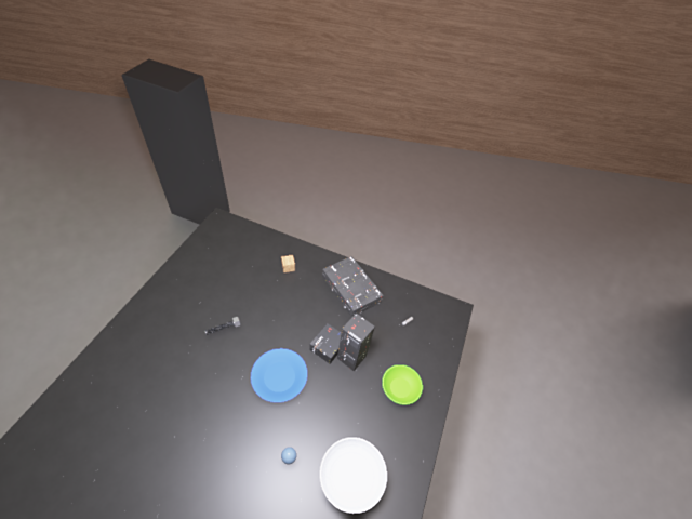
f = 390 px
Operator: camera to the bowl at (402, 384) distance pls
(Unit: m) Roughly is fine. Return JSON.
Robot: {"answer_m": 1.3}
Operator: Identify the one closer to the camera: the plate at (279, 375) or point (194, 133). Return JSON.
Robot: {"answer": "plate at (279, 375)"}
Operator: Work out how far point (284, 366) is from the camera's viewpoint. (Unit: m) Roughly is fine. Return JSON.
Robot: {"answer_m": 1.3}
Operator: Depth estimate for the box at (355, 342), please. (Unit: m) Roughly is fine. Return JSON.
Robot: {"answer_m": 1.1}
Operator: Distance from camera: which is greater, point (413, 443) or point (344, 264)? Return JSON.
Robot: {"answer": "point (344, 264)"}
